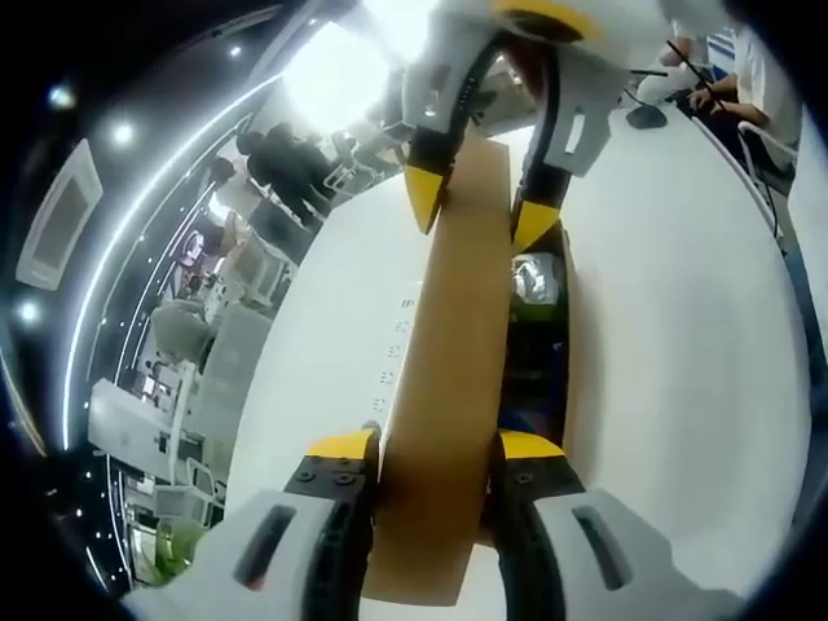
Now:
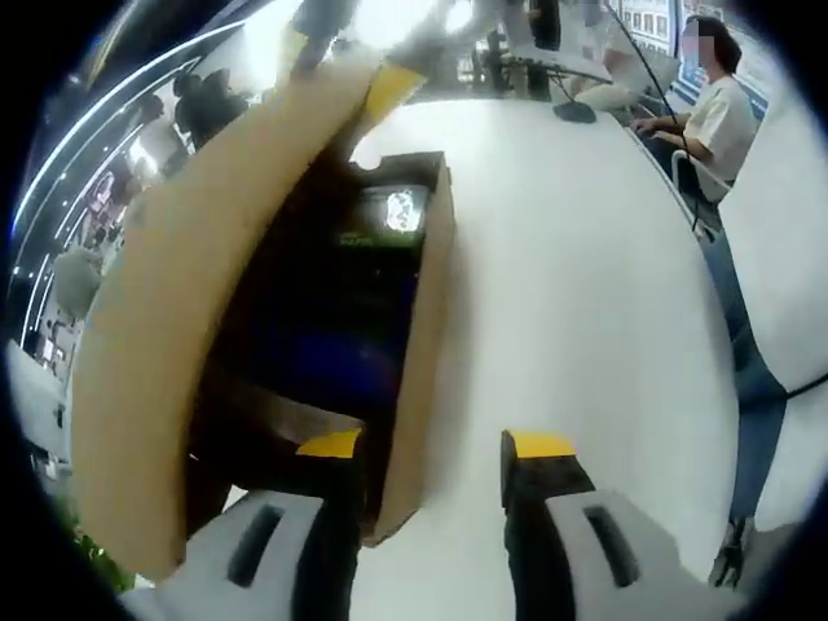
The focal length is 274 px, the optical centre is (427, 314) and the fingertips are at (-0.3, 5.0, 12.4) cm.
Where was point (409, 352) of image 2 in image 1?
[567, 413]
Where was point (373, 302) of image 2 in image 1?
[528, 375]
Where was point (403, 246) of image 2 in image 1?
[546, 319]
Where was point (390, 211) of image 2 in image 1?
[525, 285]
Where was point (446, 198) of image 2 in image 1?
[569, 260]
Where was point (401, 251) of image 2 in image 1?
[545, 324]
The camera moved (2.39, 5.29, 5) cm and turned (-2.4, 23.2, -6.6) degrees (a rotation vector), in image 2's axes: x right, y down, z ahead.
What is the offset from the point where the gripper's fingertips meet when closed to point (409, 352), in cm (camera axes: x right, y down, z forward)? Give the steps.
Same point in image 1: (567, 413)
Lens distortion: too large to triangulate
Depth ≈ 13.8 cm
Right of the camera = (x − centre x) × depth / focal length = (409 − 427) × 13.8 / 274 = -0.9 cm
Down from the camera = (y − centre y) × depth / focal length = (352 − 314) × 13.8 / 274 = 1.9 cm
From the fingertips = (right, down, depth) − fingertips = (-0.9, 1.9, 13.8) − (-0.3, 5.0, 12.4) = (-0.6, -3.1, 1.4) cm
Would closing now pinch that exact spot? no
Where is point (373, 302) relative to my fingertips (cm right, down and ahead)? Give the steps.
Same point in image 1: (528, 375)
Lens distortion: too large to triangulate
Depth ≈ 18.1 cm
Right of the camera = (x − centre x) × depth / focal length = (373 − 427) × 18.1 / 274 = -3.6 cm
Down from the camera = (y − centre y) × depth / focal length = (302 − 314) × 18.1 / 274 = -0.8 cm
From the fingertips = (right, down, depth) − fingertips = (-3.6, -0.8, 18.1) − (-0.3, 5.0, 12.4) = (-3.3, -5.8, 5.7) cm
Would closing now pinch that exact spot? no
